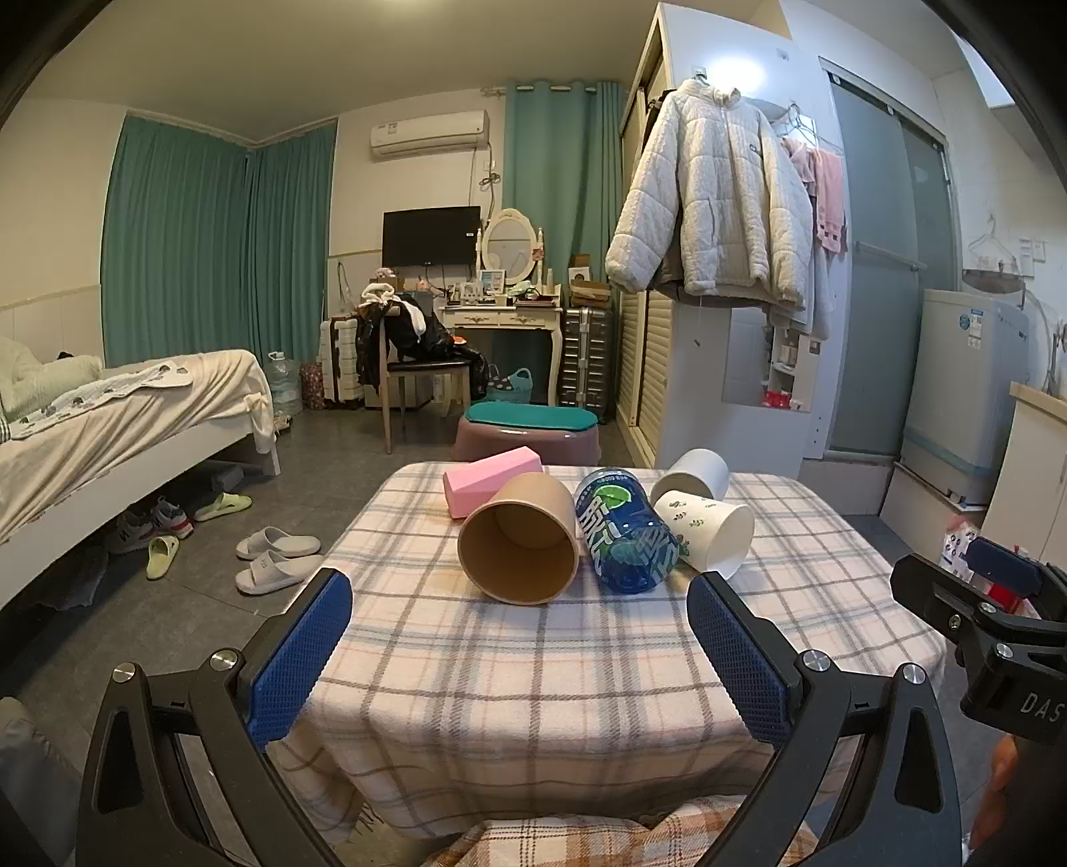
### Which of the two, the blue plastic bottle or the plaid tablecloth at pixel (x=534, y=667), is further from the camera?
blue plastic bottle

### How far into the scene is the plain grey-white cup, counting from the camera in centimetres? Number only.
37.3

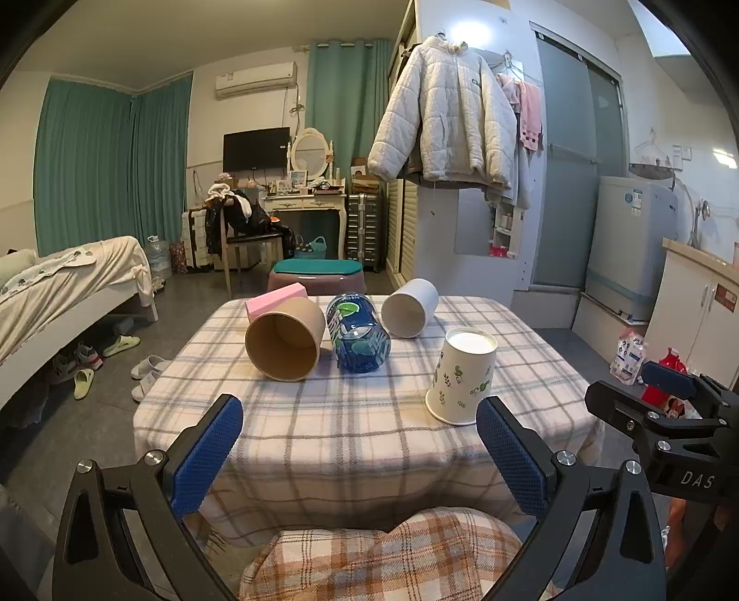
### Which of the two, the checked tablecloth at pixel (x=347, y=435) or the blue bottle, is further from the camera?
blue bottle

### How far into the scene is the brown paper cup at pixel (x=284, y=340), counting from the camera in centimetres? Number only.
38.8

